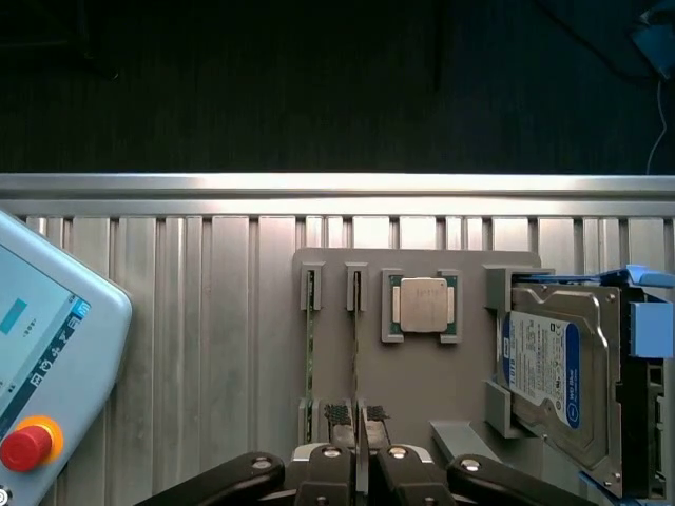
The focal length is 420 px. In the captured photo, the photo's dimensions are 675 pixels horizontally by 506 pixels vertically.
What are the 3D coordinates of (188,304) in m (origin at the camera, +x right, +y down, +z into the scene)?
(-0.125, 0.039, 0.350)

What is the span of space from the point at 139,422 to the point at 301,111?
1023 millimetres

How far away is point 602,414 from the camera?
20.7cm

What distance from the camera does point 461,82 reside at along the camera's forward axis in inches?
47.99

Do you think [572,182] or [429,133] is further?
[429,133]

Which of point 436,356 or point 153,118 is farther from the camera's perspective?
point 153,118

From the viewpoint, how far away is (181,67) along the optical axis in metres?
1.195

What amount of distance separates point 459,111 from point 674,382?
114.1cm

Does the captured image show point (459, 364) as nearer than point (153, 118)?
Yes

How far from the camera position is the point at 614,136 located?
4.037 feet

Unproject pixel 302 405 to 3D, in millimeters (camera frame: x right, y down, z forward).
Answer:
(-27, 116, 327)

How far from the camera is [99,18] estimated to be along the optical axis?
3.937 ft

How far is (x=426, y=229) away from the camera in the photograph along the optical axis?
1.164ft

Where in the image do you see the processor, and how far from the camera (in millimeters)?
(422, 306), 330 millimeters

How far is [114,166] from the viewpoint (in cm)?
117.1

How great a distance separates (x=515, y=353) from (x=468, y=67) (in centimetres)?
114.7

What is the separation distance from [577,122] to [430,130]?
0.446 meters

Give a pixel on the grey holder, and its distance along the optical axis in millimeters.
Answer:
(422, 385), 341 millimeters

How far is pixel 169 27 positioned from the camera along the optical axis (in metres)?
1.204
